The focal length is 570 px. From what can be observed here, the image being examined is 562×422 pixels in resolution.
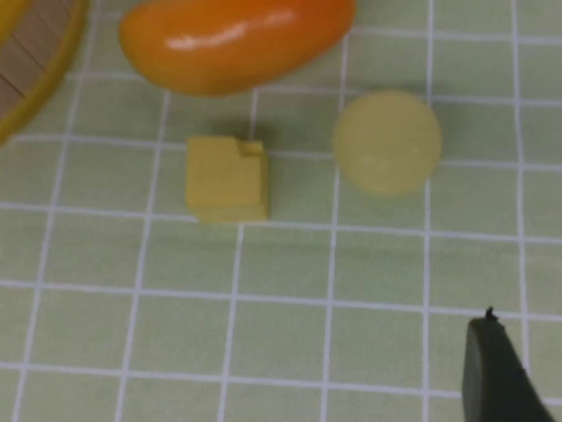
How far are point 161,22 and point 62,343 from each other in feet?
0.541

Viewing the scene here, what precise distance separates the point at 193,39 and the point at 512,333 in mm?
211

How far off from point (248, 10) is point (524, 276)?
7.44 inches

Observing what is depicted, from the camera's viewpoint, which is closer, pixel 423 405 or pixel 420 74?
pixel 423 405

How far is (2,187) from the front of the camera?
0.318 m

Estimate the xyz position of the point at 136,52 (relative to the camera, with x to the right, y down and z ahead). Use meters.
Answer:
(-0.071, -0.079, 0.292)

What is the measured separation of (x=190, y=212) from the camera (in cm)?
28.0

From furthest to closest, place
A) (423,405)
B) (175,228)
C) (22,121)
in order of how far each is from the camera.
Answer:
1. (22,121)
2. (175,228)
3. (423,405)

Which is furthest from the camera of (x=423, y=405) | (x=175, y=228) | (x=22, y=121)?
(x=22, y=121)

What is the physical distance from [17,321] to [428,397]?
20.7cm

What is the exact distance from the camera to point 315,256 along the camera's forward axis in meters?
0.291

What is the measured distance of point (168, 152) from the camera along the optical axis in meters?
0.316

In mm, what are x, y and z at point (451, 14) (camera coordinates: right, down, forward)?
(99, -114, 326)

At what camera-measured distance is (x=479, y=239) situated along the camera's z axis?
0.285m

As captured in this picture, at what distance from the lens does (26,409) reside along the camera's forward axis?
284mm

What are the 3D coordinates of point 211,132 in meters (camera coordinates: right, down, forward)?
(-0.038, -0.043, 0.317)

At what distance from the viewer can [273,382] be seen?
276 millimetres

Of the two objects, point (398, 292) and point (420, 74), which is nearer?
point (398, 292)

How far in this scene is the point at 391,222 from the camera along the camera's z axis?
292 mm

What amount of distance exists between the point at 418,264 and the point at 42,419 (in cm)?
19.8

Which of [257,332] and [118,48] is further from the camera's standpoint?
[118,48]

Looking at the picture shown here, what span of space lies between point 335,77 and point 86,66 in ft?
0.465

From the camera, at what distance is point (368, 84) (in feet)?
1.041
